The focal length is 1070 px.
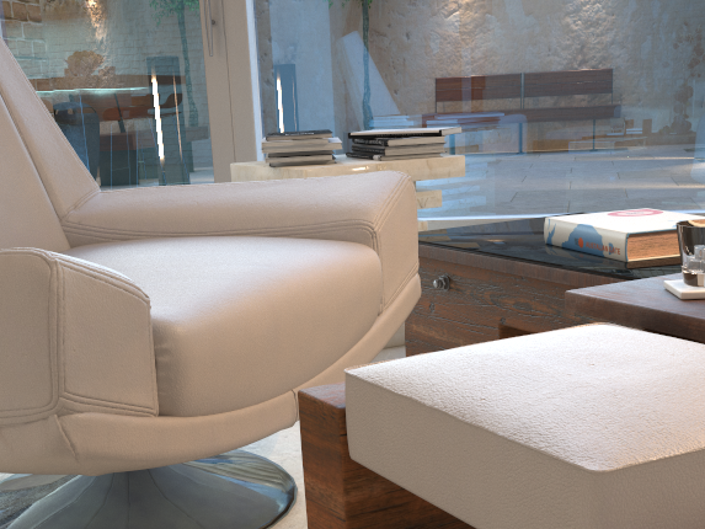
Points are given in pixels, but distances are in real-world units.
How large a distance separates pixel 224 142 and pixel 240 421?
267 cm

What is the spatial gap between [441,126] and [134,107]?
3.83 ft

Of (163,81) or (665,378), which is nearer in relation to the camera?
(665,378)

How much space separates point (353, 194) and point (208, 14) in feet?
7.17

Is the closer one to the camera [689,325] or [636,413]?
[636,413]

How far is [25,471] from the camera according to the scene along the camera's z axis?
4.25 feet

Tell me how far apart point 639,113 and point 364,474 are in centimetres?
295

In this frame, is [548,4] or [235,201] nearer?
[235,201]

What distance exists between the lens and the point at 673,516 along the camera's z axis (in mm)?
810

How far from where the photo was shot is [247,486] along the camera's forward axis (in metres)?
1.83

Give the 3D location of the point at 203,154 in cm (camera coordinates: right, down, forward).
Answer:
(-56, -41, 418)

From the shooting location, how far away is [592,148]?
389cm

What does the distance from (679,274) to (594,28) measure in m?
2.34

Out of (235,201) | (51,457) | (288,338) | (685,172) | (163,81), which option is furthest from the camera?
(163,81)

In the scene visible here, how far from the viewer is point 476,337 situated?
2412 mm

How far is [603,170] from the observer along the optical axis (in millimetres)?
3893

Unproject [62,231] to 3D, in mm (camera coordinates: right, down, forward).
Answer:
(-559, -60, 2098)

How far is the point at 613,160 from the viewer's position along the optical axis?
12.7ft

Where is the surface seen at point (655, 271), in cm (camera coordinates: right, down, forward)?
(54, 1, 196)

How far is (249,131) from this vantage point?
13.3 ft

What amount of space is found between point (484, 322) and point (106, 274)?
124 cm

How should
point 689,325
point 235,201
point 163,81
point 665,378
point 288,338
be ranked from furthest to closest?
1. point 163,81
2. point 235,201
3. point 288,338
4. point 689,325
5. point 665,378

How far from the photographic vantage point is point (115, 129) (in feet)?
13.9
